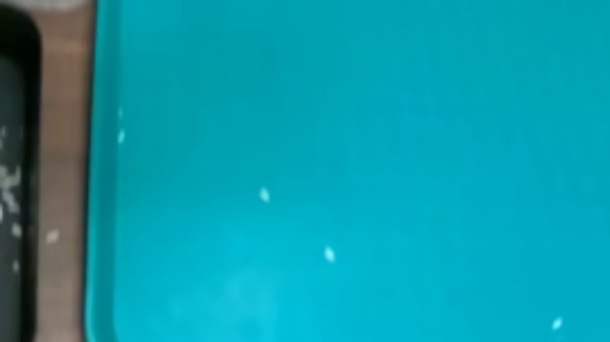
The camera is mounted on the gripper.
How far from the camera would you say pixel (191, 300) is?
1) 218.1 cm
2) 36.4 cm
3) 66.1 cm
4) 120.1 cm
2
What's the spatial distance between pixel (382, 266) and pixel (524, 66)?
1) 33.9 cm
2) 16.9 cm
2
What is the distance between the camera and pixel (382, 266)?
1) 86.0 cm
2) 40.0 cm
2
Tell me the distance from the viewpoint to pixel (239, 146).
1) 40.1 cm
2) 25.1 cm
1
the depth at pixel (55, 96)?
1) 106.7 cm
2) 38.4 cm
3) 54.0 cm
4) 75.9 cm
2
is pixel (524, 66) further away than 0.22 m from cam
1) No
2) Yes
2
